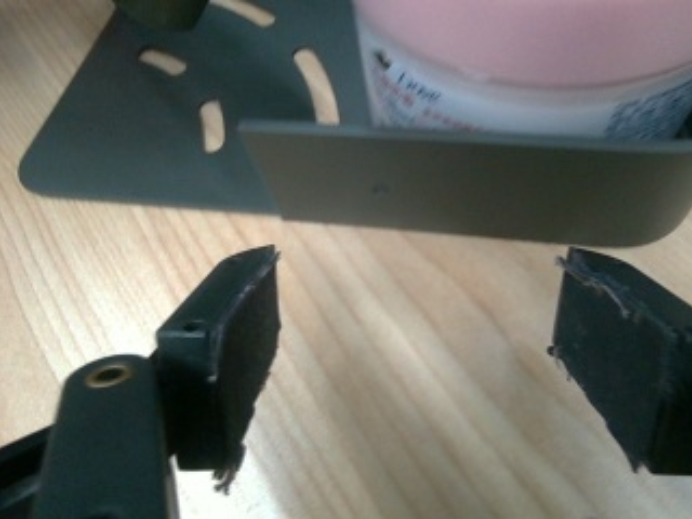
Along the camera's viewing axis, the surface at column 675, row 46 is eight centimetres out.
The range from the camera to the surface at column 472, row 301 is thirteen centimetres.
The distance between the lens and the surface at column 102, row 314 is fourteen centimetres.
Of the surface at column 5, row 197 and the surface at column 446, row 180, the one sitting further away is the surface at column 5, row 197.
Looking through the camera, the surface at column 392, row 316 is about thirteen centimetres away.
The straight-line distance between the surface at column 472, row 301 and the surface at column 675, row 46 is seven centimetres.
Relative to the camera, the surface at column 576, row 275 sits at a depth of eight centimetres.
